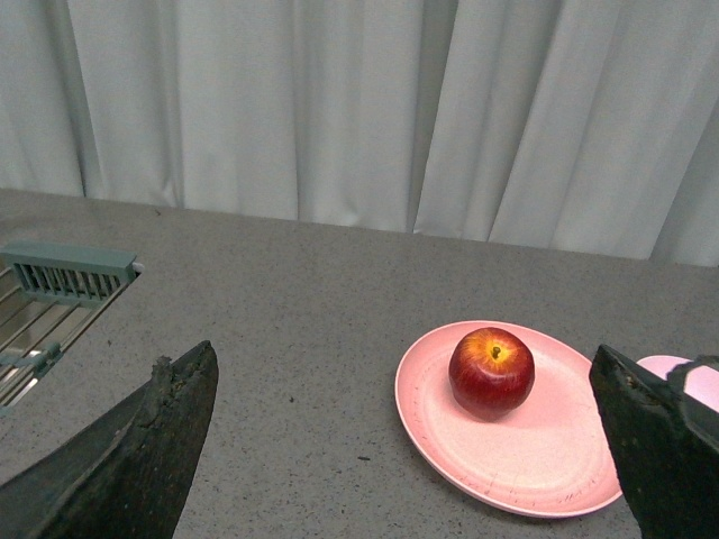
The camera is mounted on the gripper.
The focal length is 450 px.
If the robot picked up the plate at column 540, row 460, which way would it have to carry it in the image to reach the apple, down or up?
up

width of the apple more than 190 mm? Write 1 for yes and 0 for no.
0

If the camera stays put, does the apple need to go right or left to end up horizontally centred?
left

